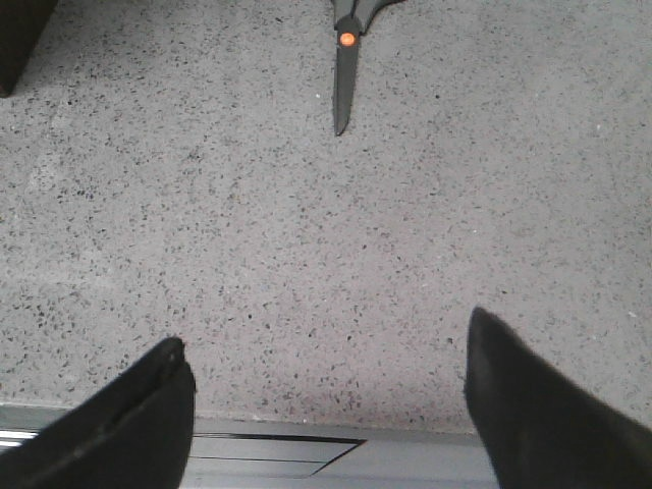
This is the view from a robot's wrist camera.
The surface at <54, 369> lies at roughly 23.1 centimeters from the camera.
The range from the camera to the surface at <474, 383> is 11.3 centimeters.
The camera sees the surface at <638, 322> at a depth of 28.0 centimeters.
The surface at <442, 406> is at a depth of 24.5 centimeters.
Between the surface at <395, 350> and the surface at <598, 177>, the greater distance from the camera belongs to the surface at <598, 177>.
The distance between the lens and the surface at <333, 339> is 25.4 centimeters.
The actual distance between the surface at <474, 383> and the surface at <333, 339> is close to 14.5 centimeters.
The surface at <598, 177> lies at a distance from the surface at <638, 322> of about 9.7 centimeters.
